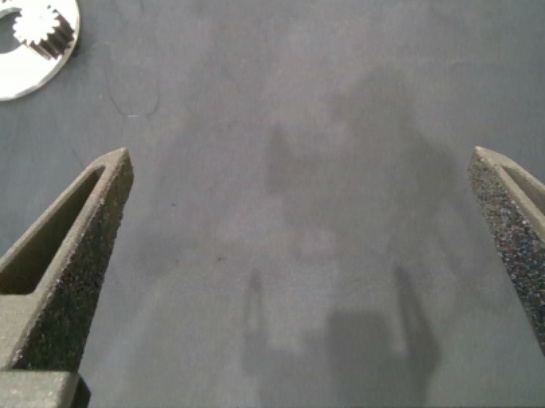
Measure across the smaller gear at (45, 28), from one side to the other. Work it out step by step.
Actual size: about 3.6 cm
Opposite edges: (33, 49), (56, 11)
Apparent size = sqrt((56 - 33)^2 + (49 - 11)^2) = 44 px
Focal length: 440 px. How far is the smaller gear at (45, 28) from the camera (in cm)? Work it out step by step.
Depth = focal length * actual size / apparent size = 440 * 3.6 / 44 = 36.0 cm
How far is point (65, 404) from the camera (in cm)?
6.1
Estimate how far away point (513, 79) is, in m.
0.308
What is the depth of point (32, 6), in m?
0.357
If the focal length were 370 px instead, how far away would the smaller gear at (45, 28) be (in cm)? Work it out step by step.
Depth = focal length * actual size / apparent size = 370 * 3.6 / 44 = 30.3 cm
